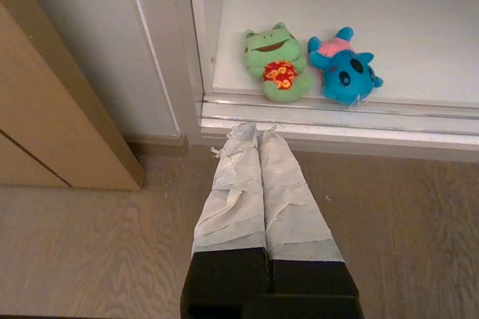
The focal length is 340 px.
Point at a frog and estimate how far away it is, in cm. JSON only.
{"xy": [274, 60], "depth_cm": 72.1}
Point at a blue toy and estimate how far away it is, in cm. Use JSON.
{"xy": [350, 82], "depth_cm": 68.1}
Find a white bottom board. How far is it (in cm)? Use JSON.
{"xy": [431, 12], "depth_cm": 86.4}
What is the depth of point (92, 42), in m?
0.476
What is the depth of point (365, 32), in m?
0.837
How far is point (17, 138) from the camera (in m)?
0.511
